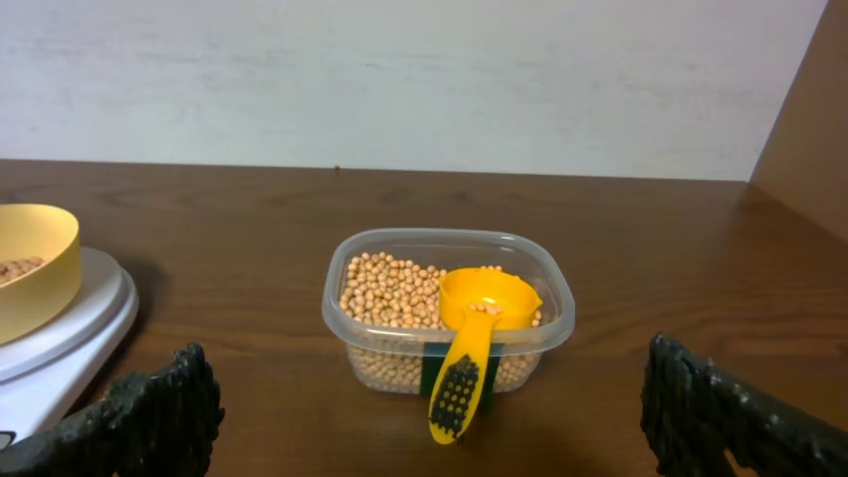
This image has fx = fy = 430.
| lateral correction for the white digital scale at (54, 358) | left: 231 millimetres |
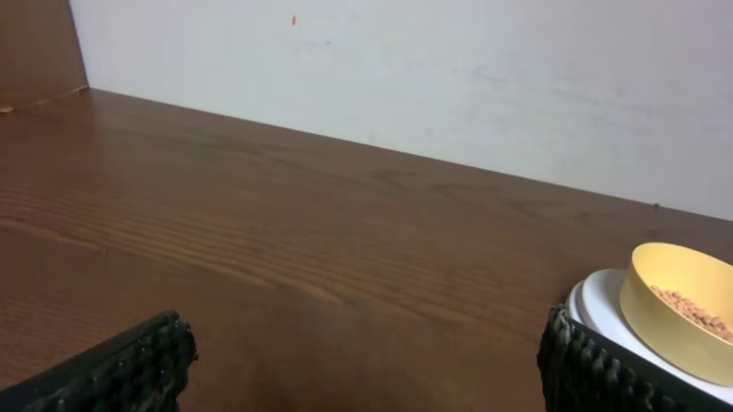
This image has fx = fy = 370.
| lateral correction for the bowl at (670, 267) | right: 267 millimetres |
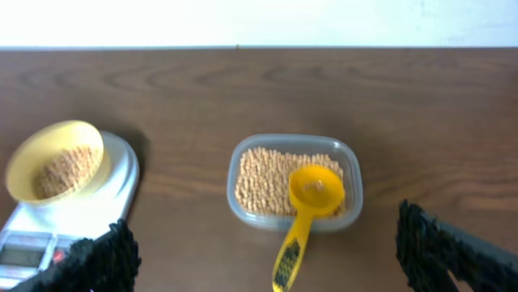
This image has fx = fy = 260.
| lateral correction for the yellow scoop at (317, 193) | right: 76 millimetres |
